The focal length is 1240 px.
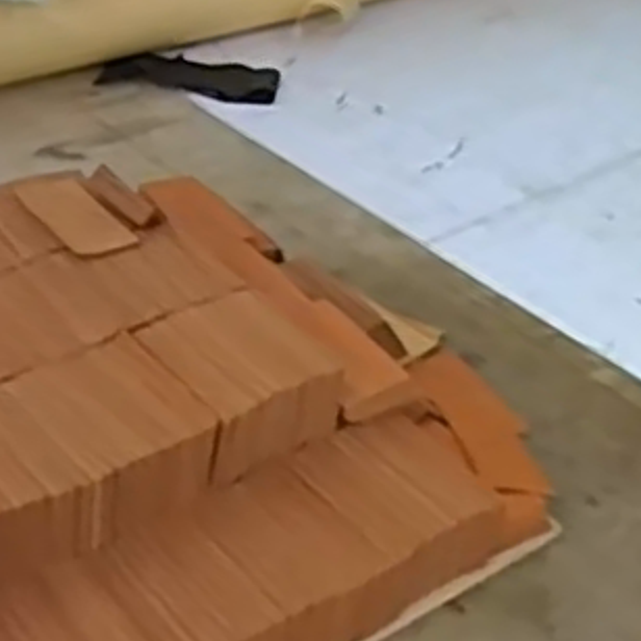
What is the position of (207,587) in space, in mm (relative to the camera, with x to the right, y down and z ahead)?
(-49, 113, 533)

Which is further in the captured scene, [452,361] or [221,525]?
[452,361]

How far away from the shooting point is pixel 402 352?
28.79 inches

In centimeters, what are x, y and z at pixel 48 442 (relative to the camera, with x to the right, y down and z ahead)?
(-11.8, 5.3, 53.4)

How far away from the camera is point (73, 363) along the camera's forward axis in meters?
0.58

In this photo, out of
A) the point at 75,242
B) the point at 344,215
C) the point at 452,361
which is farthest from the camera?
the point at 344,215

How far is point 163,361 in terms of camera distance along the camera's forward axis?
588mm

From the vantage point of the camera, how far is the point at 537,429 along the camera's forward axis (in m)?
0.69

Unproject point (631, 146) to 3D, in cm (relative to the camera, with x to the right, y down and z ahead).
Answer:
(24.6, -13.9, 99.6)

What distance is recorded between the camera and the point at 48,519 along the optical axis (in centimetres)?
51.0

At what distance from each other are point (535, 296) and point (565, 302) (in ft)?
0.06

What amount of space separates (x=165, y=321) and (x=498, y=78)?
0.57 metres

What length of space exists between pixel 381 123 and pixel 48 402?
1.710 ft

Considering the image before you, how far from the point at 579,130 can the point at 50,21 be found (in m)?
0.44

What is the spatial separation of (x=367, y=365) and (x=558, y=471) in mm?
125

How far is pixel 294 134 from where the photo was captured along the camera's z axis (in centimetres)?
97.1

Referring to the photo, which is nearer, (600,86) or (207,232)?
(207,232)

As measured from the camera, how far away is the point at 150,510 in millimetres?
546

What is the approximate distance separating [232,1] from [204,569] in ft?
2.16

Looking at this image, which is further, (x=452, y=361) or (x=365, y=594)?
(x=452, y=361)

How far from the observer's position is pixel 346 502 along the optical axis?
58.5 centimetres

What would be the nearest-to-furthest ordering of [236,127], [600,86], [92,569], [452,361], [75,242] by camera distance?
[92,569] → [75,242] → [452,361] → [236,127] → [600,86]

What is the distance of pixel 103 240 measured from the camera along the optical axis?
0.66 meters
